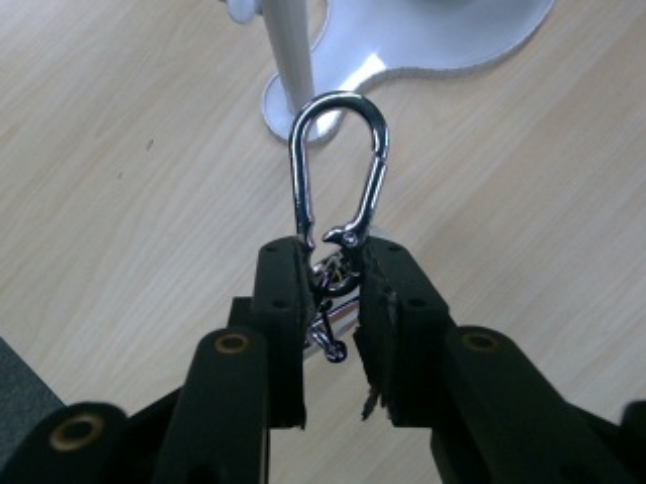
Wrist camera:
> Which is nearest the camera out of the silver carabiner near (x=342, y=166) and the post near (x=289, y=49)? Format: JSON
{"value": "post"}
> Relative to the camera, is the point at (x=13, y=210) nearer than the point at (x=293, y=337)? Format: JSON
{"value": false}
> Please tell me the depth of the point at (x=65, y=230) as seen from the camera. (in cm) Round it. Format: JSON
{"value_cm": 32}
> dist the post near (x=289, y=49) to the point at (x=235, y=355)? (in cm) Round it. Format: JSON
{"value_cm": 18}
